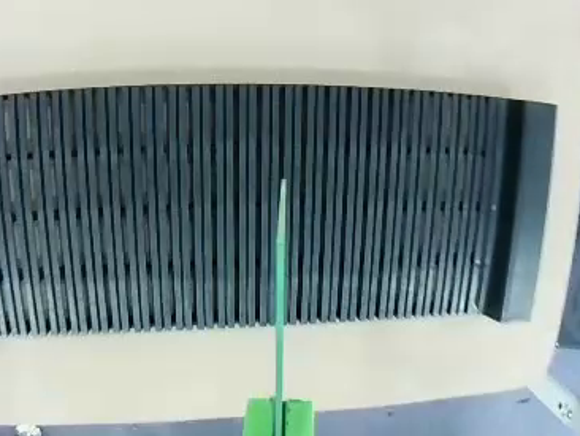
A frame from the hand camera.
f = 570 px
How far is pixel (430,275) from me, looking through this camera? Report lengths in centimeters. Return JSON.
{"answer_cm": 43.8}
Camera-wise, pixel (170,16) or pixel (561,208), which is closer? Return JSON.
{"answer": "pixel (170,16)"}
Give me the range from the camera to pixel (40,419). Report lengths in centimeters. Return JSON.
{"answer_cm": 42.7}
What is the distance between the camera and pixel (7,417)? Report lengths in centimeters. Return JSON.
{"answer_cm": 42.1}
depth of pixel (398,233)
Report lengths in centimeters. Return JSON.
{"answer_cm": 42.6}
